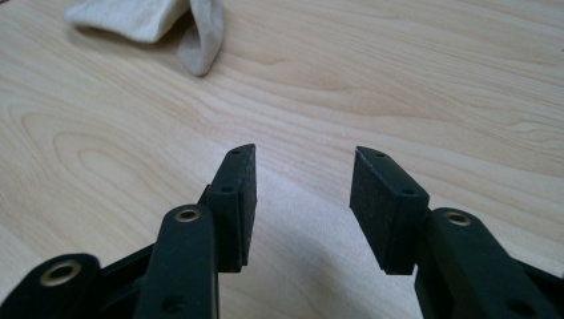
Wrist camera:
camera depth of the spot at x=89, y=55:
203mm
depth gap the spot at x=59, y=141 vs the spot at x=21, y=246:
33mm
more distant: the spot at x=484, y=185 or the spot at x=266, y=24:
The spot at x=266, y=24
